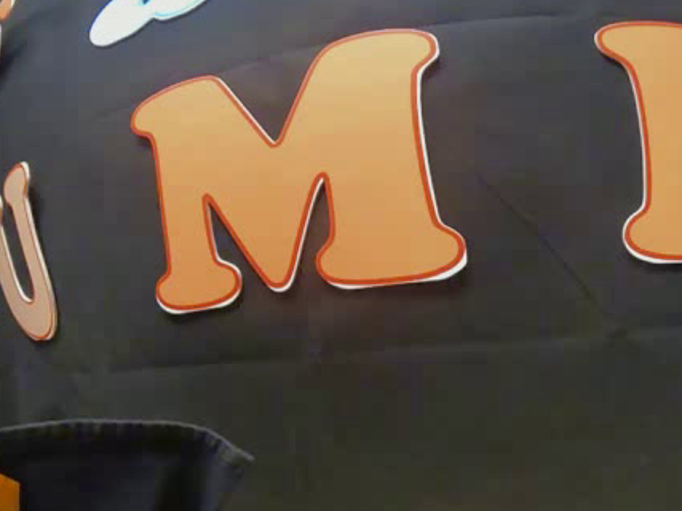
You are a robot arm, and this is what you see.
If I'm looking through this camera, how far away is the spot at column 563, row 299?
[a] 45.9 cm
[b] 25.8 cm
a
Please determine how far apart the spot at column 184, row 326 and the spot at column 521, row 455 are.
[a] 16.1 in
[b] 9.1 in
a
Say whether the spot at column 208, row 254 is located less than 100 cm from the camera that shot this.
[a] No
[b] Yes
b
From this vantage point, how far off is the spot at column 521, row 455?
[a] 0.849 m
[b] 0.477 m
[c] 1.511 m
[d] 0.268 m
b
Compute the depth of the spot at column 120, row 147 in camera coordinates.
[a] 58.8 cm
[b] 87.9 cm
a
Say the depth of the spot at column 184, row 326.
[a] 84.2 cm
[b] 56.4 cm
b
